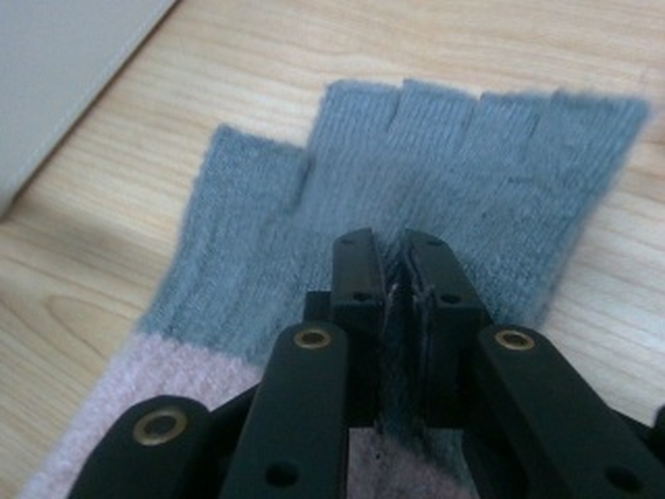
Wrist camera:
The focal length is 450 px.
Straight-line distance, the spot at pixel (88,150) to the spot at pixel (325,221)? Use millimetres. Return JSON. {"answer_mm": 106}
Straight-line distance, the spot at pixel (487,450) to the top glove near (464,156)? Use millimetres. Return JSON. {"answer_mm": 93}
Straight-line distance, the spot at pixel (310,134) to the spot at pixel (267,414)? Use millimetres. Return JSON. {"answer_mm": 117}
